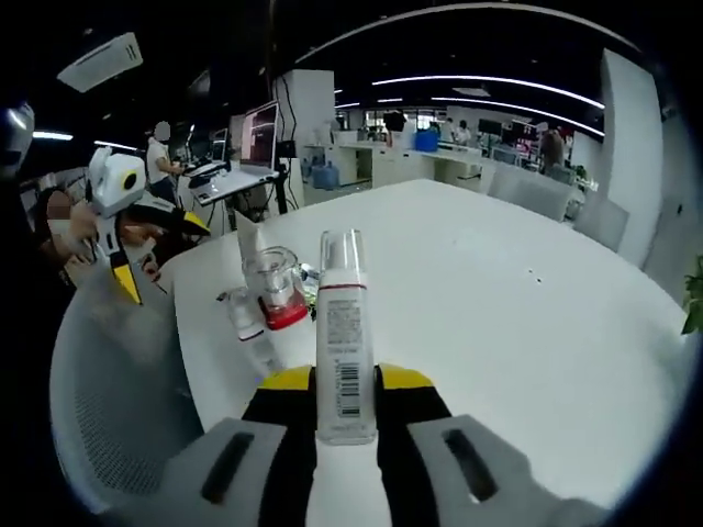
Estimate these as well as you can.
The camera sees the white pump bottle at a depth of 4.3 in.
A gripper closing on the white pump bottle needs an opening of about 1.0 in.
